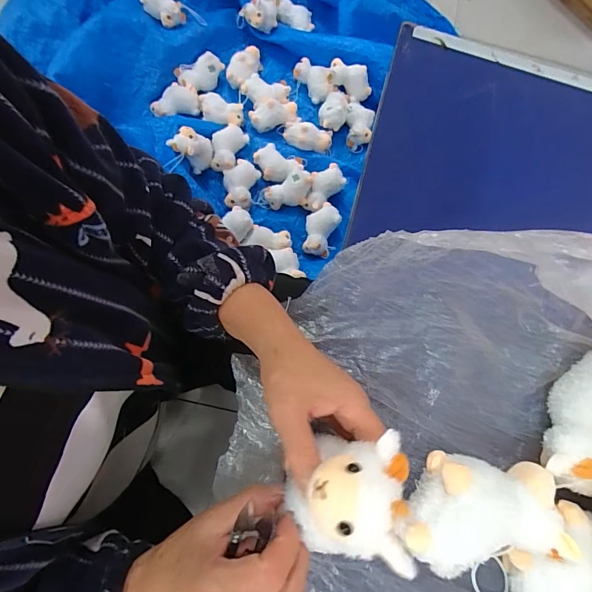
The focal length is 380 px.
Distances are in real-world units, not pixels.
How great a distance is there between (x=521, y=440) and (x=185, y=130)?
0.813 metres

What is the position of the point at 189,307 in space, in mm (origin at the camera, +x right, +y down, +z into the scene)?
(-86, 9, 311)

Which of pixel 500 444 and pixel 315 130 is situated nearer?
pixel 500 444

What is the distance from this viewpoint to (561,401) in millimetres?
316

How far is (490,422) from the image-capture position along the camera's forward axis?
0.339 metres

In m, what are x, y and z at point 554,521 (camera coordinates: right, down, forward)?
(0.181, 0.158, 0.267)

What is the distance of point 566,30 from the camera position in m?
1.188

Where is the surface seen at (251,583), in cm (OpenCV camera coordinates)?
(-2.4, 15.9, 21.6)

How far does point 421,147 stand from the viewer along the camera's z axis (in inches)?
16.06

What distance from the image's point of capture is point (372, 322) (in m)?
0.351

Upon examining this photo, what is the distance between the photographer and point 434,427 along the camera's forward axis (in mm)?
332

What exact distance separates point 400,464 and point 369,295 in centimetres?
16.2

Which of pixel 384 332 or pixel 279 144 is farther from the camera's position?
pixel 279 144

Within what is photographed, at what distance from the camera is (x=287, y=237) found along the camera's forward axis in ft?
2.868

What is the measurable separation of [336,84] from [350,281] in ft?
2.644

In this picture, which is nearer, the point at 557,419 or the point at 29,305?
the point at 29,305

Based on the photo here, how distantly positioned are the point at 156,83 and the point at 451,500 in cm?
100.4

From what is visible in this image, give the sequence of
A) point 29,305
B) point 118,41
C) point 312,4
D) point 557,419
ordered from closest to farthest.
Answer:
point 29,305 → point 557,419 → point 118,41 → point 312,4

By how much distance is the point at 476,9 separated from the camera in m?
1.228

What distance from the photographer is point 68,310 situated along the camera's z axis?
235mm

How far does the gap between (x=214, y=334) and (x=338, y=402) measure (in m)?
0.131

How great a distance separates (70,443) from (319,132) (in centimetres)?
86.8

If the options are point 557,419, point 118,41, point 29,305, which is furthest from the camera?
point 118,41
